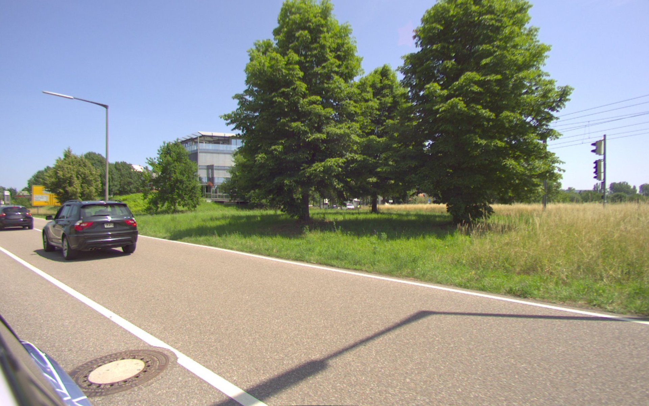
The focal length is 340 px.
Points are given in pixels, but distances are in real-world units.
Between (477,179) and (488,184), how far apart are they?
0.95 meters

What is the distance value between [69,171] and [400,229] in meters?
54.2

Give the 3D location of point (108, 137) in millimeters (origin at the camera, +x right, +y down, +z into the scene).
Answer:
(-15766, -4680, 25220)

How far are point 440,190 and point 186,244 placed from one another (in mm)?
10812

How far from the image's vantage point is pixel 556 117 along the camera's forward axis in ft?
40.6

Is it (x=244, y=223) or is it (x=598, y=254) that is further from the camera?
(x=244, y=223)

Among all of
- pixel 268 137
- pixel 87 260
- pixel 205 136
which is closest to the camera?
pixel 87 260

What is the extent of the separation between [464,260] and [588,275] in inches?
90.2

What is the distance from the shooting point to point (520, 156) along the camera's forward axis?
13620mm

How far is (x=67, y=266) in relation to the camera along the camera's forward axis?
8.71 meters

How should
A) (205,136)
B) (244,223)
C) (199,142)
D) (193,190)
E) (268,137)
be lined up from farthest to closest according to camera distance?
1. (199,142)
2. (205,136)
3. (193,190)
4. (244,223)
5. (268,137)

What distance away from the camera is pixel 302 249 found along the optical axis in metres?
10.4

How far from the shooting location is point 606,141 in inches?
729

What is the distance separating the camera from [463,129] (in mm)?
13092

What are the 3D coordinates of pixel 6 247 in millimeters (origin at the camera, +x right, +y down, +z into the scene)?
(-12279, 1724, 13237)

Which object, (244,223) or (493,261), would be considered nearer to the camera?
(493,261)

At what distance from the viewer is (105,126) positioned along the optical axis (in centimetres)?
2484

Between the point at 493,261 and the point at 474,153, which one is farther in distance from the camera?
the point at 474,153

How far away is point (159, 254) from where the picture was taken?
10.5 meters

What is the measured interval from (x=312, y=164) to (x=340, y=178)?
5.80 feet

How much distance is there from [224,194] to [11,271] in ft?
179

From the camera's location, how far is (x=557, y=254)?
6896 mm

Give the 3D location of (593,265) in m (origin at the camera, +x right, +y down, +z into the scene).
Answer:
(5.16, 1.16, 6.35)
